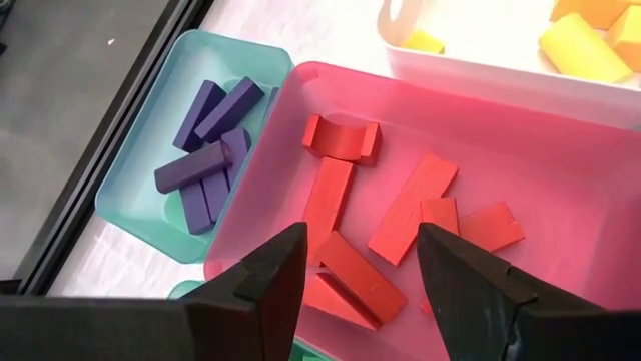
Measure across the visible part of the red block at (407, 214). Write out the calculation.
Real span ≈ 9.0 cm
Edge pixels: (381, 256), (442, 160)
Span in the image = √((442 - 381)² + (256 - 160)²) = 114 px
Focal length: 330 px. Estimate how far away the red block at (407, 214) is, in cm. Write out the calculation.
Depth = focal length · real span / span in the image = 330 · 9.0 / 114 = 26.1 cm
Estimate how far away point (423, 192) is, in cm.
25.2
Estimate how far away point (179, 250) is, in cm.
27.3
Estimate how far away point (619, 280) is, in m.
0.200
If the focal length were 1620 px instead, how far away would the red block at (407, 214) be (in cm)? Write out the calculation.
Depth = focal length · real span / span in the image = 1620 · 9.0 / 114 = 127.9 cm
